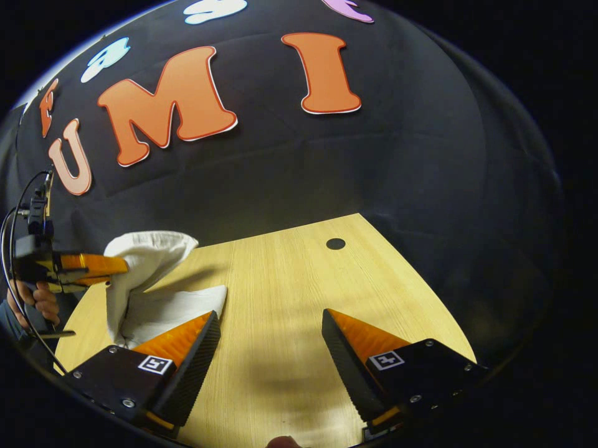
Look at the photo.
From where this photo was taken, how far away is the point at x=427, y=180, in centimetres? Close to 47.0 cm.
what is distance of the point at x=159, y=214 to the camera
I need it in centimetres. It's roughly 50.0 cm from the lens.
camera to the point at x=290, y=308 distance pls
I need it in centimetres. Around 37.1 cm.
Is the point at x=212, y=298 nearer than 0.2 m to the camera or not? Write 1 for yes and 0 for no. 0
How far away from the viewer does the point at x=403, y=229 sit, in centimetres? It's roughly 59.0 cm from the lens.
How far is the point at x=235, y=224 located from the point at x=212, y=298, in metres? Around 0.273 m, point to point.
